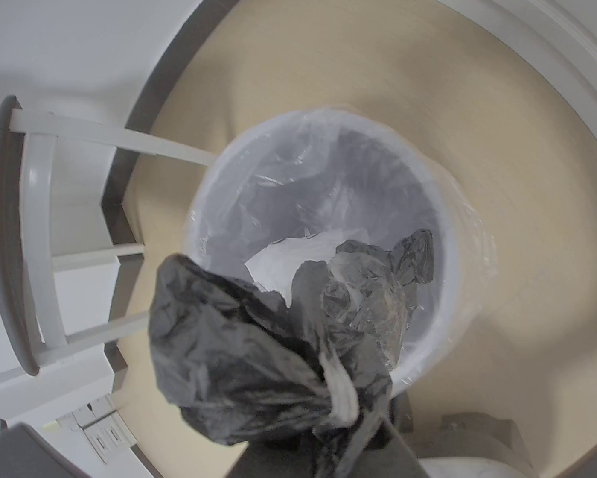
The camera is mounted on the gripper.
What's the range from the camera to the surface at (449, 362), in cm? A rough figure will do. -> 31
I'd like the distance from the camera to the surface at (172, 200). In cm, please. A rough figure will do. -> 61
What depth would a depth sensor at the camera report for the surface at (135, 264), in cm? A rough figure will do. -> 68
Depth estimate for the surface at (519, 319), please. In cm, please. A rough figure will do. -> 25
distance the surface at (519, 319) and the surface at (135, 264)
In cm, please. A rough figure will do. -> 105
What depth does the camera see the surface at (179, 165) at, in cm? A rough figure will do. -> 58
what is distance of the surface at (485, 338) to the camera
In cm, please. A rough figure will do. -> 28
